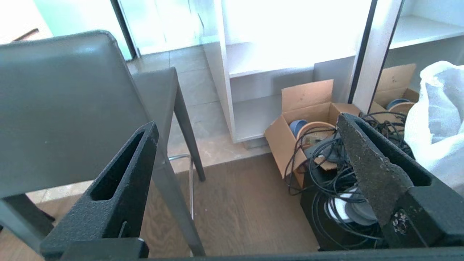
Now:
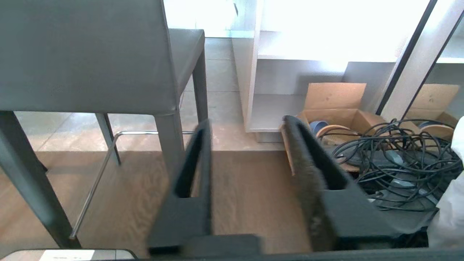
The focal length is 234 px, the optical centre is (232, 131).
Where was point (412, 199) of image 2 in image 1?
hidden
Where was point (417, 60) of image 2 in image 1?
[372, 52]
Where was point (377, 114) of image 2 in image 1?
[349, 102]
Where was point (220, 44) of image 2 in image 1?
[193, 53]
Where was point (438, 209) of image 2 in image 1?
hidden
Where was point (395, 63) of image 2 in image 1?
[354, 56]
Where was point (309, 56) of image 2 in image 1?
[276, 66]
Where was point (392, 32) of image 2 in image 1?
[347, 28]
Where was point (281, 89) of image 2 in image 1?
[259, 93]
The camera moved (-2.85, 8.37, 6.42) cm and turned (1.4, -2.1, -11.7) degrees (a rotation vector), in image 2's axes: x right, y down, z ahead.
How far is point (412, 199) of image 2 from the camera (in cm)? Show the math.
Match in image 1: hidden, so can't triangulate
Depth by eye ≈ 50.4 cm
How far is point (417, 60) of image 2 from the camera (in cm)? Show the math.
Match in image 1: (372, 52)
Lens distortion: small
Corrected for the turn = (372, 52) rotated by (-1.4, 2.1, 11.7) degrees = (396, 88)
Shift in y = 88 - 60 = 28 px
Pixels from centre = 88 - 131 = -43 px
Depth = (focal length · move down - pixels from centre · move ahead) / shift = (234 · 8.37 - (-43) · 6.42) / 28 = (1958.58 - (-276.06)) / 28 = 2234.64 / 28 = 79.8 cm
